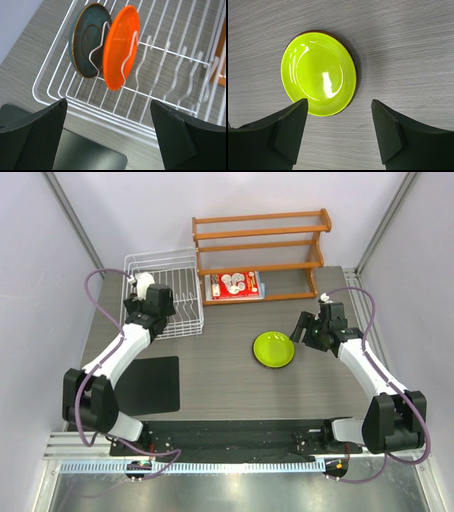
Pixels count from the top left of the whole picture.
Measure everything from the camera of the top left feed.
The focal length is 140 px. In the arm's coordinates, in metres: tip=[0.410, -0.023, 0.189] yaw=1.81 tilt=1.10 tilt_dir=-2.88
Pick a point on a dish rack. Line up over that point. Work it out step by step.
Dish rack: pixel (176, 70)
Spot straight below the gripper: (113, 110)
Gap right in the picture: about 0.148 m
Gap up in the picture: about 0.088 m
Picture right, in the arm's axes = (cos(yaw), sin(yaw)) = (cos(1.81), sin(1.81)) = (-0.237, 0.972)
Picture up, in the arm's axes = (-sin(yaw), cos(yaw)) = (-0.972, -0.237)
Move = gap right * picture right + gap up * picture up = 0.148 * (-0.237, 0.972) + 0.088 * (-0.972, -0.237) = (-0.121, 0.123) m
Goal = tip + move = (0.410, -0.023) + (-0.121, 0.123) = (0.289, 0.100) m
Length of the move = sqrt((-0.121)^2 + 0.123^2) = 0.173 m
Lined up before the move (within 0.02 m)? 0.173 >= 0.02, so no
